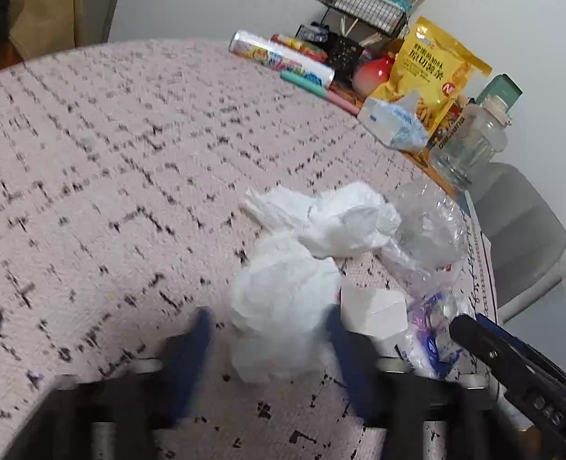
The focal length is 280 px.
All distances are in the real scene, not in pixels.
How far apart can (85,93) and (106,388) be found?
27.3 centimetres

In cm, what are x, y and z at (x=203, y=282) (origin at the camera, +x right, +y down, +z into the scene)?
(-4.2, 2.8, 14.4)

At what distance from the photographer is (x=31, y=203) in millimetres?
118

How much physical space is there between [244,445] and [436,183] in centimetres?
52.0

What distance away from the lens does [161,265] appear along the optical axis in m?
0.139

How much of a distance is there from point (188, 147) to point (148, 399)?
0.195 meters

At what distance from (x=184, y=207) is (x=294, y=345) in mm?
112

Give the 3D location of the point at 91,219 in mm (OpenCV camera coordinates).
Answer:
(-108, -7, 134)

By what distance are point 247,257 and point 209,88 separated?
245mm

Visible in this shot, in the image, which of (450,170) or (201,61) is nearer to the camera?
(201,61)

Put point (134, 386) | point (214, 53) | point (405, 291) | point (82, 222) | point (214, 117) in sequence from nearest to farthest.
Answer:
point (134, 386), point (82, 222), point (405, 291), point (214, 117), point (214, 53)

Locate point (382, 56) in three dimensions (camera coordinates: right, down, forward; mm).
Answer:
(255, -435, 585)

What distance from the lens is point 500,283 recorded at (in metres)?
0.588

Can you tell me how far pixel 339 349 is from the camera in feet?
0.306

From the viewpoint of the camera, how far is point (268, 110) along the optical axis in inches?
12.96

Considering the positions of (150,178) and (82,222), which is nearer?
(82,222)

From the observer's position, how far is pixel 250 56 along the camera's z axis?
452mm

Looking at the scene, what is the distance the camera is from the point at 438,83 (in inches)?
20.62

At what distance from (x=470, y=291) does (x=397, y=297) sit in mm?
210

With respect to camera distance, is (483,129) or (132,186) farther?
(483,129)

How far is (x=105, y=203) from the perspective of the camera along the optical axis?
14.5 centimetres

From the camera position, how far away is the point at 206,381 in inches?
4.37

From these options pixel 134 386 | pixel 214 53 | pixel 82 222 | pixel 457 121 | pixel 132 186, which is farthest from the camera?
pixel 457 121
